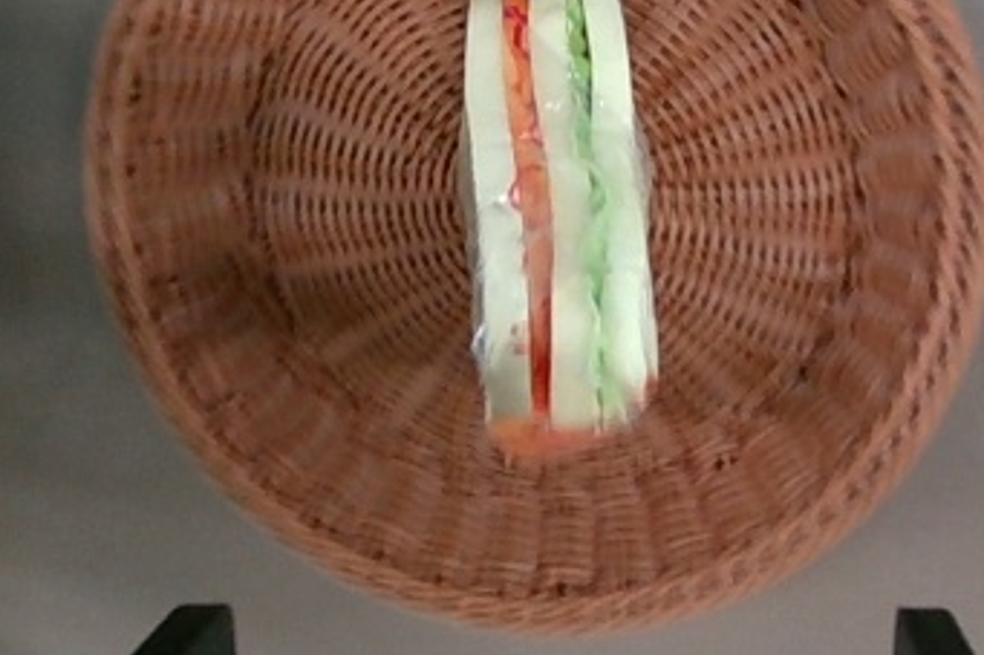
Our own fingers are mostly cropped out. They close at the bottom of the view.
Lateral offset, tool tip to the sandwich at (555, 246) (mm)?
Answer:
15 to the left
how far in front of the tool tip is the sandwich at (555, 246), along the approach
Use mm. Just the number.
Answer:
155
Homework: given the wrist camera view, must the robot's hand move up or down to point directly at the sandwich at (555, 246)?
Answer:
up
